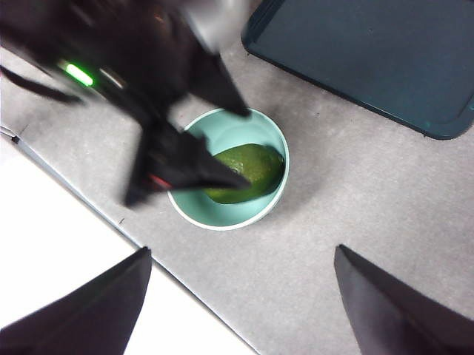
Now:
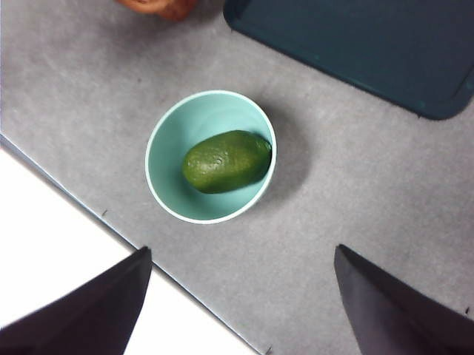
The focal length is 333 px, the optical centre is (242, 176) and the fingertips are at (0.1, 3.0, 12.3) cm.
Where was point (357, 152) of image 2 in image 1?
[365, 168]
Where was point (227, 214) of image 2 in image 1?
[240, 222]
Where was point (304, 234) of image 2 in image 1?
[314, 245]
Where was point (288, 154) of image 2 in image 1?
[300, 169]
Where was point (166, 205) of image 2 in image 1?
[181, 211]
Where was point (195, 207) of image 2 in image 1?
[209, 215]
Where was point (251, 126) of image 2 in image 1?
[265, 140]
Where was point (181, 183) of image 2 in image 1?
[197, 192]
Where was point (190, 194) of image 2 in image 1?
[205, 203]
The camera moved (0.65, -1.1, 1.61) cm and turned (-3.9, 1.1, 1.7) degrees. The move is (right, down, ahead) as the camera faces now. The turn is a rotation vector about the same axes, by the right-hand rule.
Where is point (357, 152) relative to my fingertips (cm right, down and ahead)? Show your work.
Match in image 1: (365, 168)
Lens distortion: small
Without the rotation = (365, 168) rotated by (3.9, -1.1, -1.7) degrees = (358, 142)
Disparity in y = 142 − 152 = -10 px
Pixels from centre = 142 − 176 = -34 px
Depth = (focal length × move down − pixels from centre × move ahead) / disparity = (333 × (-1.1) − (-34) × 1.61) / (-10) = (-366.3 − (-54.74)) / (-10) = -311.56 / (-10) = 31.2 cm
Right of the camera = (x − centre x) × depth / focal length = (357 − 242) × 31.2 / 333 = 10.8 cm
Down from the camera = (y − centre y) × depth / focal length = (152 − 176) × 31.2 / 333 = -2.2 cm
Offset = (right, down, depth) − fingertips = (10.8, -2.2, 31.2) − (0.1, 3.0, 12.3) = (10.7, -5.2, 18.9) cm
Would the fingertips close on that exact spot? no
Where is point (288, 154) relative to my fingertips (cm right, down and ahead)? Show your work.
Match in image 1: (300, 169)
Lens distortion: small
Without the rotation = (300, 169) rotated by (3.9, -1.1, -1.7) degrees = (293, 145)
Disparity in y = 145 − 154 = -9 px, too small to triangulate
Estimated depth ≈ 32.5 cm
Right of the camera = (x − centre x) × depth / focal length = (288 − 242) × 32.5 / 333 = 4.5 cm
Down from the camera = (y − centre y) × depth / focal length = (154 − 176) × 32.5 / 333 = -2.1 cm
Offset = (right, down, depth) − fingertips = (4.5, -2.1, 32.5) − (0.1, 3.0, 12.3) = (4.4, -5.1, 20.2) cm
Would the fingertips close on that exact spot? no
